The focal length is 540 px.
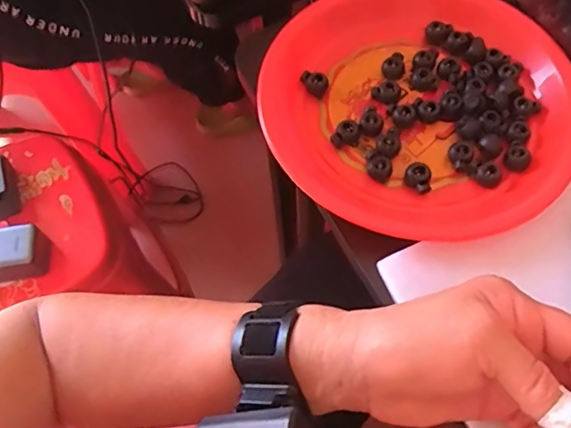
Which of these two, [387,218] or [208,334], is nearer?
[208,334]

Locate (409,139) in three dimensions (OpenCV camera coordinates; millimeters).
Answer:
(92, -56, 394)

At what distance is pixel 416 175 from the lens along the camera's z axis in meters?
0.370

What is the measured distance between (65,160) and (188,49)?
267 mm

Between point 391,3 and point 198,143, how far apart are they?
878 millimetres

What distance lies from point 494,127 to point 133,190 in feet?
2.826

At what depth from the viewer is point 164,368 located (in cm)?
31.4

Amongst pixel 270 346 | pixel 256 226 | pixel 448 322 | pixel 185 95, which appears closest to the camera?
pixel 448 322

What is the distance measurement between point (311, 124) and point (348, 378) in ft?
0.667

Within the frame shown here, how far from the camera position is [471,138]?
0.381m

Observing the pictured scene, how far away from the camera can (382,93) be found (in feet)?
1.309

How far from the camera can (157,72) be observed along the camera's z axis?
1.312 m

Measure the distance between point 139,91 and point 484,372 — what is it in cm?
129.7

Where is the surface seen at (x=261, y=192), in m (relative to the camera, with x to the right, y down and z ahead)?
(-0.054, -0.049, 1.190)

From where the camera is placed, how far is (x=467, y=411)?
28.9cm

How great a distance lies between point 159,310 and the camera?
13.33 inches

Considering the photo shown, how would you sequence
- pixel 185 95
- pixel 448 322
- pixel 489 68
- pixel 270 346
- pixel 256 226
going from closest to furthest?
pixel 448 322 → pixel 270 346 → pixel 489 68 → pixel 256 226 → pixel 185 95

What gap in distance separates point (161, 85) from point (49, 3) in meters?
0.609

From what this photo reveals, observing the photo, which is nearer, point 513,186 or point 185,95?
point 513,186

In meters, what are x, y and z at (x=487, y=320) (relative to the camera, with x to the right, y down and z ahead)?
(0.095, 0.050, 0.253)

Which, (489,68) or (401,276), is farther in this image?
(489,68)

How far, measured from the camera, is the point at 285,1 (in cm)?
49.8

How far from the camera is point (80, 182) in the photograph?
30.32 inches
